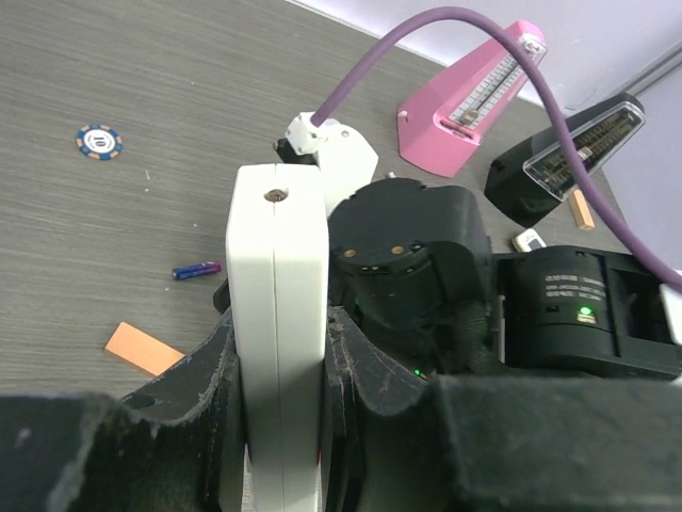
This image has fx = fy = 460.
Query: what depth is the slim white remote control at (274,245) at
Tell me briefly.
Result: Looks like 84 mm.
Query: Check if the spot at (450,58) is closer to camera than the spot at (149,307).
Result: no
Query: camera to the spot at (537,179) distance pls
Tell me briefly.
Result: 669 mm or so.
Query: How far off is the spot at (289,399) from whoever took this picture? Tell me briefly.
Result: 107 mm, roughly.
